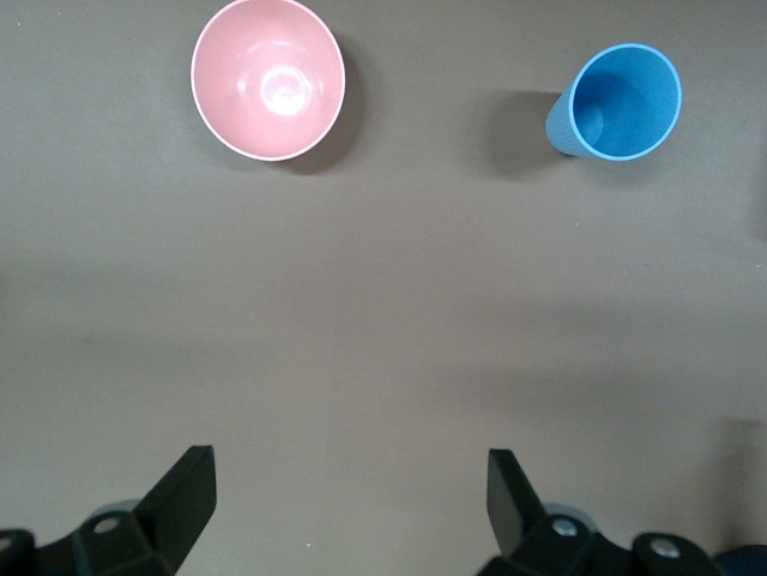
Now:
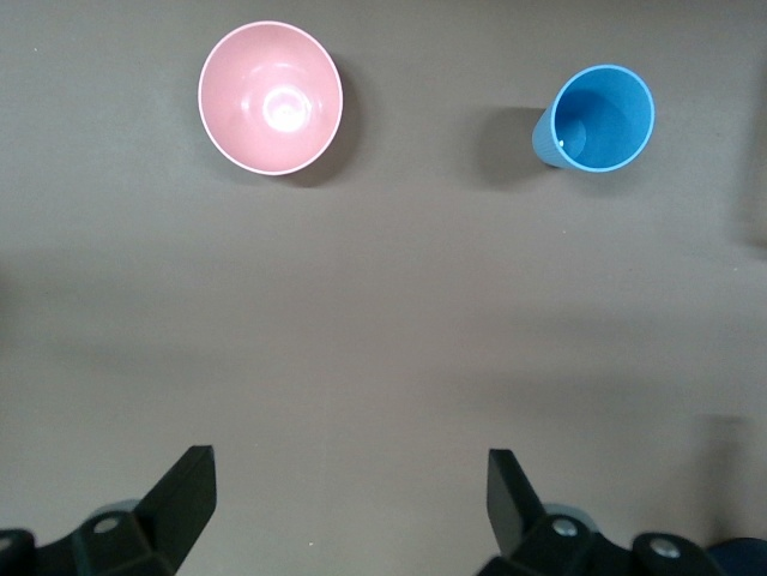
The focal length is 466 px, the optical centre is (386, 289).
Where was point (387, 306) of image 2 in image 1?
[390, 300]
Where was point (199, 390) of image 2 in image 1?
[193, 385]
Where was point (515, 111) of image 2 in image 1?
[529, 95]
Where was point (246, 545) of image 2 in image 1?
[242, 544]
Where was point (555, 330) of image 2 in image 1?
[565, 328]
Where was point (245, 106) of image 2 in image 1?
[241, 87]
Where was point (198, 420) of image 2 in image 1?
[192, 416]
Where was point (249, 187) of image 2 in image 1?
[246, 174]
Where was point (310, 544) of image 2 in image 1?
[308, 544]
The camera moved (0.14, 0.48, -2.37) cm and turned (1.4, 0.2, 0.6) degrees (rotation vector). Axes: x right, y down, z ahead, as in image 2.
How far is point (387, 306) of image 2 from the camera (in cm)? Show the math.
In image 1: (390, 300)
Lens distortion: small
Corrected for the turn = (390, 300) rotated by (-1.4, -0.2, -0.6) degrees = (389, 311)
Disparity in y = 311 - 306 = 5 px, too small to triangulate
Depth by eye ≈ 50.7 cm
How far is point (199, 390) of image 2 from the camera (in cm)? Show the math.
In image 1: (193, 385)
Lens distortion: small
Corrected for the turn = (193, 385) rotated by (-1.4, -0.2, -0.6) degrees = (191, 399)
Disparity in y = 399 - 390 = 9 px, too small to triangulate
Depth by eye ≈ 53.3 cm
